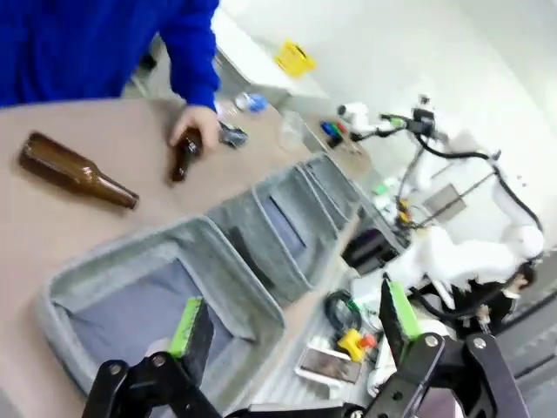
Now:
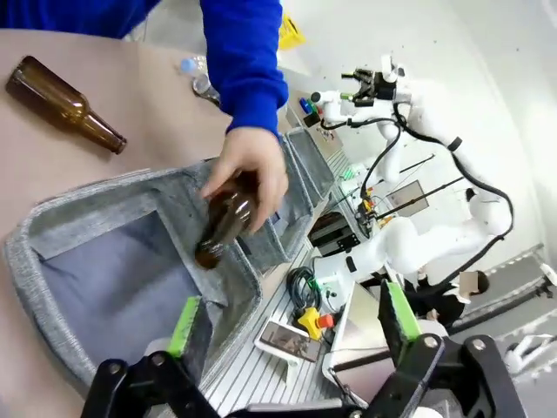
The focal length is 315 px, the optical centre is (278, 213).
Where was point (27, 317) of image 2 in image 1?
[60, 364]
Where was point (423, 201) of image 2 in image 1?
[459, 203]
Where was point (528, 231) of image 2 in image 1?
out of view
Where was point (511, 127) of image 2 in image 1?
[532, 111]
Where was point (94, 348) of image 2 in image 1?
hidden
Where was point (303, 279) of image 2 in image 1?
[341, 301]
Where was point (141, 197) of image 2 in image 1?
[161, 247]
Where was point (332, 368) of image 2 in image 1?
[375, 386]
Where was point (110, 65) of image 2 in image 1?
[116, 125]
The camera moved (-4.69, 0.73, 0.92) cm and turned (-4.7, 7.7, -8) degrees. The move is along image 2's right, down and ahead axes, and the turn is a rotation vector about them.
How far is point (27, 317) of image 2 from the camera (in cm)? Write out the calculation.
In image 1: (60, 364)
Lens distortion: too large to triangulate
Estimated depth ≈ 22.3 cm
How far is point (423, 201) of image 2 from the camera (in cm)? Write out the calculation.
In image 1: (459, 203)
Lens distortion: too large to triangulate
Estimated depth ≈ 299.5 cm
